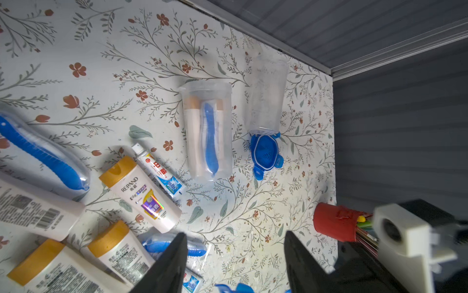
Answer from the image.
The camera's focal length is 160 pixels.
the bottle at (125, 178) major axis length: 116mm.
